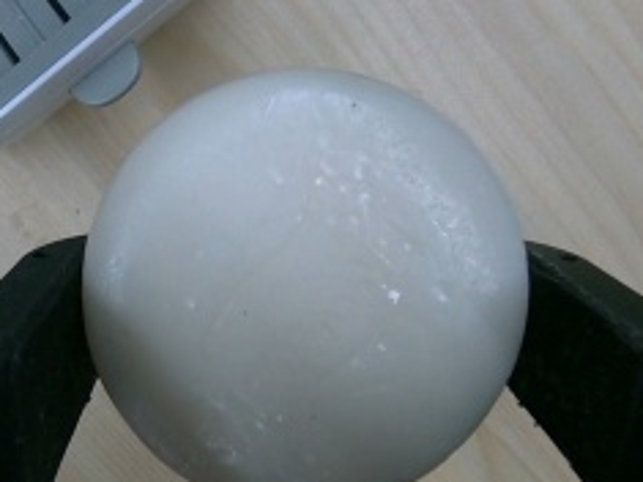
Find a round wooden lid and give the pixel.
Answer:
I can't spot any round wooden lid.
camera to the surface at (499, 89) distance pls
Round it.
Answer:
~21 cm
Looking at this photo, what's the depth of the round ball at (307, 283)? Round it.
Answer:
~7 cm
